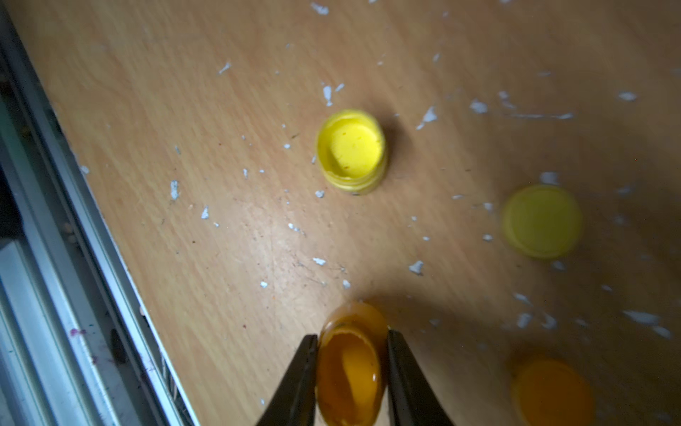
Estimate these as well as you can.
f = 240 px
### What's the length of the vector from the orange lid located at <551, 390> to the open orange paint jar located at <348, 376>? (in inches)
4.0

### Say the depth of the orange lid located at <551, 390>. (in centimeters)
11.0

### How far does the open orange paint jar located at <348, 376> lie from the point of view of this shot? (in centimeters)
8.1

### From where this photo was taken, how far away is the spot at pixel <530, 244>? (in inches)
4.5

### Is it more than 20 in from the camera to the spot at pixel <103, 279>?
No

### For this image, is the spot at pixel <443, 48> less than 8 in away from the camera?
Yes

